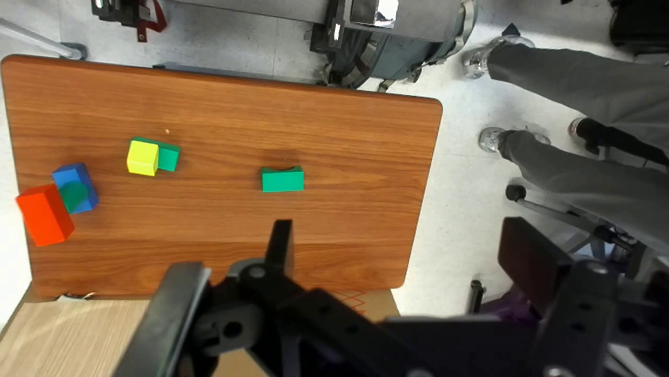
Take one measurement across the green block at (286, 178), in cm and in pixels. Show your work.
True size ≈ 5.8 cm
Endpoints: (262, 180), (304, 178)
Size in the image = √((304 - 262)² + (180 - 178)²) = 42 px
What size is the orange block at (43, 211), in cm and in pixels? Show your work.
True size ≈ 6.3 cm
Endpoints: (33, 188), (57, 242)
Size in the image = √((57 - 33)² + (242 - 188)²) = 59 px
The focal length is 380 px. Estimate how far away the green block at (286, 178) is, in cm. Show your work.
Depth = focal length · true size / size in the image = 380 · 5.8 / 42 = 52.5 cm
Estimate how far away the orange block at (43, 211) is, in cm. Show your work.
Depth = focal length · true size / size in the image = 380 · 6.3 / 59 = 40.6 cm
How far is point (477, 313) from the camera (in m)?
1.639
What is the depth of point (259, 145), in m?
0.544
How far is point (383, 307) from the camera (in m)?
0.644
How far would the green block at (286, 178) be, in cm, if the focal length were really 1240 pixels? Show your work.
Depth = focal length · true size / size in the image = 1240 · 5.8 / 42 = 171.2 cm
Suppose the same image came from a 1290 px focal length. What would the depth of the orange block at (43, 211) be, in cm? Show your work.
Depth = focal length · true size / size in the image = 1290 · 6.3 / 59 = 137.7 cm
